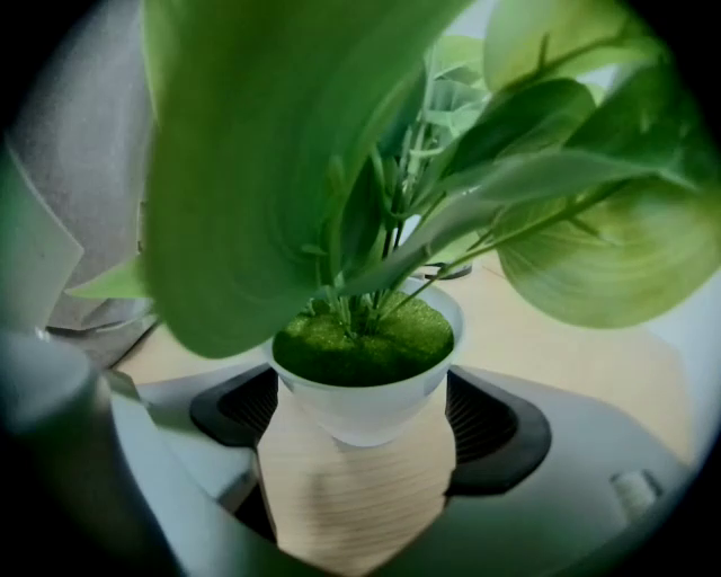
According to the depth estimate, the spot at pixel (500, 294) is 12.5 inches from the camera.
